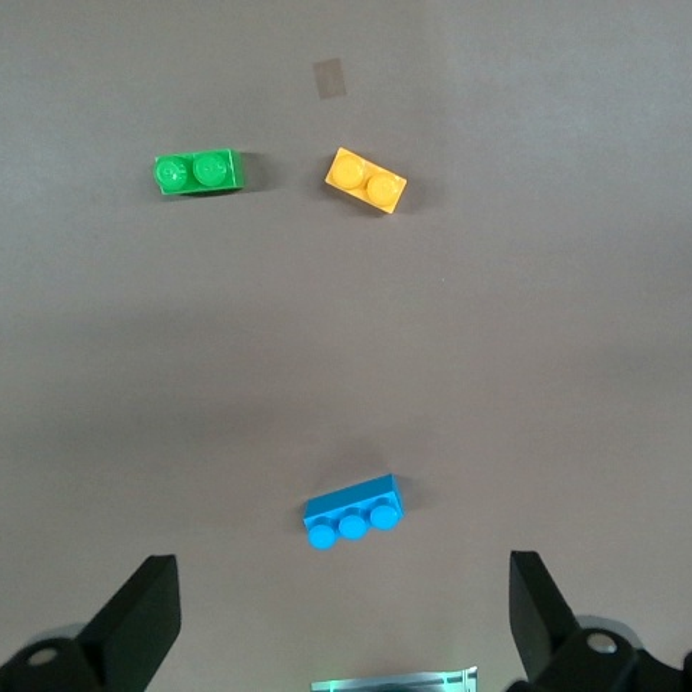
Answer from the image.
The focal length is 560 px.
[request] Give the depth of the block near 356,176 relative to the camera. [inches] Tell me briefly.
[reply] 17.9 inches, roughly.
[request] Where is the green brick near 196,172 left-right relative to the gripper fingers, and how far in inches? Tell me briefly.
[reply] 5.5 inches left, more or less.
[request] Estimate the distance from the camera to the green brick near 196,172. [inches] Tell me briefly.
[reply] Depth: 17.5 inches.
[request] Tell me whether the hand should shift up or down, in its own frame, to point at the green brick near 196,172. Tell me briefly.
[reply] Move up.
